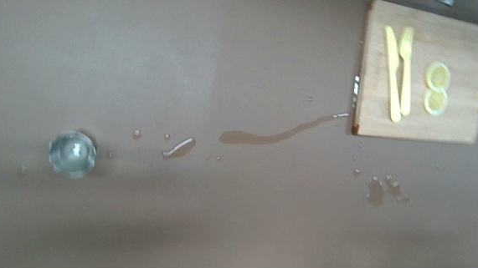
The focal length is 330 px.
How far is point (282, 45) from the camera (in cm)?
53.2
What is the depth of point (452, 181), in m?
0.73
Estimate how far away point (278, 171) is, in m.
0.58
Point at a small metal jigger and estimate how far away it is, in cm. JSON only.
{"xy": [72, 153], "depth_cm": 45.5}
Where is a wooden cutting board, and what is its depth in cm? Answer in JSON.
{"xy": [377, 98], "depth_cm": 59.4}
